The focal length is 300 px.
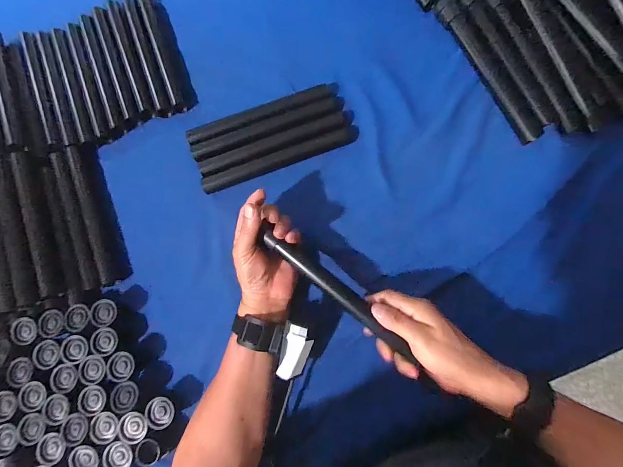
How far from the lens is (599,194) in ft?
1.343

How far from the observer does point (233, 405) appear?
0.340 meters

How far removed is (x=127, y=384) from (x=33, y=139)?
0.404m

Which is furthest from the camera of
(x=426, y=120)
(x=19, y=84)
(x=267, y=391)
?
(x=19, y=84)

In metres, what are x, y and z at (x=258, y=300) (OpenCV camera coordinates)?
(-0.063, 0.080, 0.359)

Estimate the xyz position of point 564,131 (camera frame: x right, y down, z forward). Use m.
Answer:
(0.354, -0.142, 0.422)

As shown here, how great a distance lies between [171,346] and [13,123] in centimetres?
42.5

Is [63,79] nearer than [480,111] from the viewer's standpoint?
No

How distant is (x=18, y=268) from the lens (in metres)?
0.405

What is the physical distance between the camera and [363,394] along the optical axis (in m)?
0.424

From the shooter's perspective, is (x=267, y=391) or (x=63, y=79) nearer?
(x=267, y=391)

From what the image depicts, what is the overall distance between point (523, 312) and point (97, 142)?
0.660 meters

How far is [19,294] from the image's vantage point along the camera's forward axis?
39.5cm

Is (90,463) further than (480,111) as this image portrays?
No

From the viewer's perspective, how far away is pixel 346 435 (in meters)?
0.410

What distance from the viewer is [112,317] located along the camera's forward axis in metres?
0.396

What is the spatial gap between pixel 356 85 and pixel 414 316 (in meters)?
0.354

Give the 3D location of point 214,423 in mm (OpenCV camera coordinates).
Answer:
(-107, 210, 332)

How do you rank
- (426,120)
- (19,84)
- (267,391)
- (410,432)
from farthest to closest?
1. (19,84)
2. (426,120)
3. (410,432)
4. (267,391)

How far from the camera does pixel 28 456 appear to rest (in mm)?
363

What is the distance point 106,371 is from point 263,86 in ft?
1.522

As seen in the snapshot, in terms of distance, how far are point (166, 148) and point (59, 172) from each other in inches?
6.23

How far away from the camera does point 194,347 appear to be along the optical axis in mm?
415
